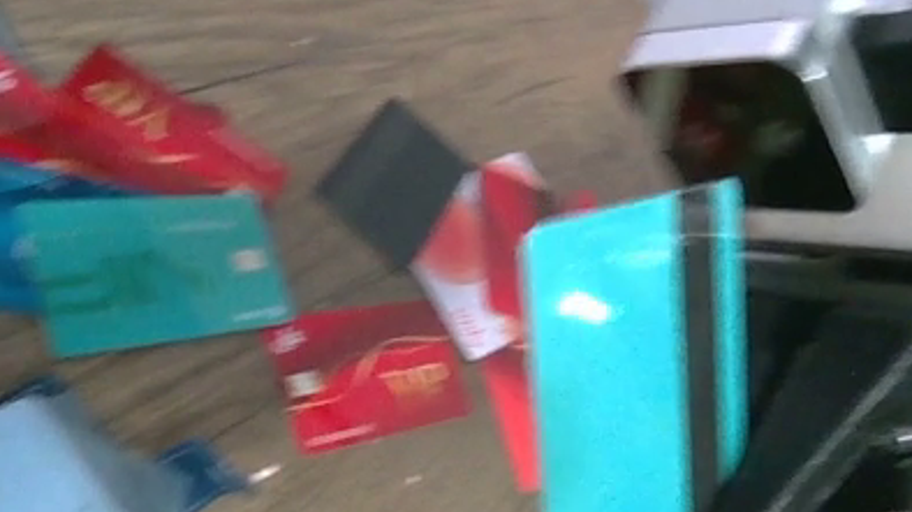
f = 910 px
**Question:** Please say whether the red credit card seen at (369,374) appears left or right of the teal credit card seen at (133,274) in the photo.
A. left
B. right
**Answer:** B

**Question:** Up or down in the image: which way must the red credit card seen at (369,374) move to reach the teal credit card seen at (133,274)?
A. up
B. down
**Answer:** A

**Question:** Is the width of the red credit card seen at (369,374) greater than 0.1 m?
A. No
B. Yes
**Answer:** A

